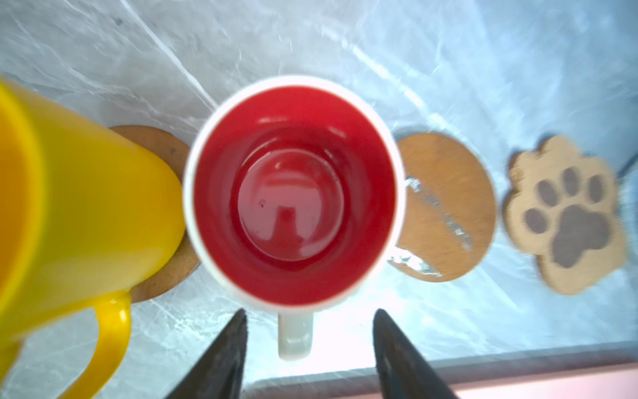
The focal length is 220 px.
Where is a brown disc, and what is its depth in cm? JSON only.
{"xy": [445, 207], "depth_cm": 17.5}
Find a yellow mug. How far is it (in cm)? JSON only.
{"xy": [69, 193], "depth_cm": 6.2}
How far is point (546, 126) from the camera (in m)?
0.21
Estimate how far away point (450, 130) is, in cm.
19.5
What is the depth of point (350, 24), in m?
0.19
